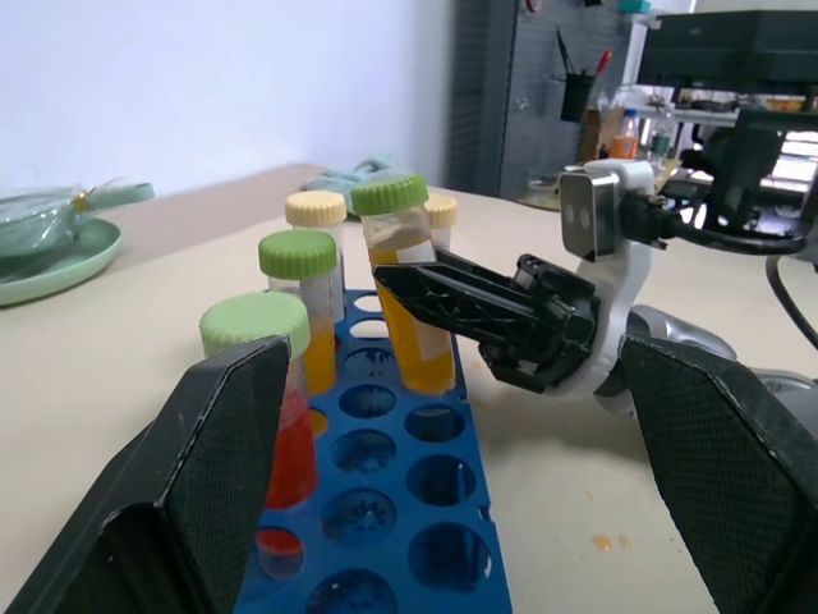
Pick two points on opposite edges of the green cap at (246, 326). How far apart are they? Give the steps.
Physical size ≈ 3.3 cm
Edges: (200, 326), (308, 326)
Size in the image = 308 − 200 = 108 px
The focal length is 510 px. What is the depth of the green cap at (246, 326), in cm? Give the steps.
Distance = focal length × physical size / size in the image = 510 × 3.3 / 108 = 15.6 cm
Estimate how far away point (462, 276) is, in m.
0.23
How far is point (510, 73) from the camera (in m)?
1.03
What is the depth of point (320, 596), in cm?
15.6
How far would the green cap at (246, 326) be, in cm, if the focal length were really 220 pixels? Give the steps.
Distance = focal length × physical size / size in the image = 220 × 3.3 / 108 = 6.7 cm
